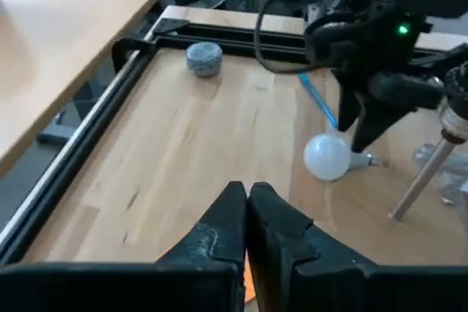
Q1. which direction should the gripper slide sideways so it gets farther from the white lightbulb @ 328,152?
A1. left

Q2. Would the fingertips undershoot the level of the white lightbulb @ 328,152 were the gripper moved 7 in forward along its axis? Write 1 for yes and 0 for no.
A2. 1

